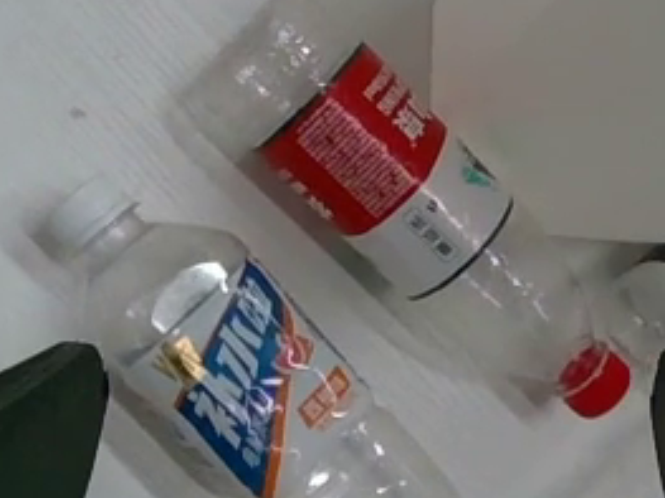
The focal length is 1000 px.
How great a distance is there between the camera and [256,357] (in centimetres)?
35.3

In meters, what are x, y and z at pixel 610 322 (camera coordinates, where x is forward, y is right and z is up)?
(0.459, 0.131, -0.035)

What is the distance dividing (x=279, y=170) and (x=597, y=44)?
0.453ft

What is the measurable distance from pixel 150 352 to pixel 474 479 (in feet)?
0.59

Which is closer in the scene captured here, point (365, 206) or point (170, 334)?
point (170, 334)

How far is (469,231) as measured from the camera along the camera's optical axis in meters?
0.39

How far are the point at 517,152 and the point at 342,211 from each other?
0.259 ft

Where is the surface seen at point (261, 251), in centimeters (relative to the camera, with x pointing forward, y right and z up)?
(42.4, -2.9, -0.1)

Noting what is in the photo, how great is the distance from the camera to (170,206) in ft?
1.35

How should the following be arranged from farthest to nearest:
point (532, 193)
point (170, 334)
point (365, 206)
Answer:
point (532, 193), point (365, 206), point (170, 334)

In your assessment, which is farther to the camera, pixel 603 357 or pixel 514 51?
pixel 603 357

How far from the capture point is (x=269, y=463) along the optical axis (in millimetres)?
352

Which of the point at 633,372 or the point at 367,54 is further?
the point at 633,372

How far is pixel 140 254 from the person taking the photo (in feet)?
1.18

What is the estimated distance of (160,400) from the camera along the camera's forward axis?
1.152 ft

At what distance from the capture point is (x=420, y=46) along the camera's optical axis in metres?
0.46

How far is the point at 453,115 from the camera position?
43.4 centimetres

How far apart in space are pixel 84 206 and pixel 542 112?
0.17 m

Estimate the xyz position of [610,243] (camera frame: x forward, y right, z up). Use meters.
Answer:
(0.481, 0.137, 0.002)

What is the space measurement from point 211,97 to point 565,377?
7.54 inches

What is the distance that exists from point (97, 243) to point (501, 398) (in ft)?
0.66

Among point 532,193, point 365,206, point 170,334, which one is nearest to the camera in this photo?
point 170,334

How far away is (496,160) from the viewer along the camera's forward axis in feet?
1.40
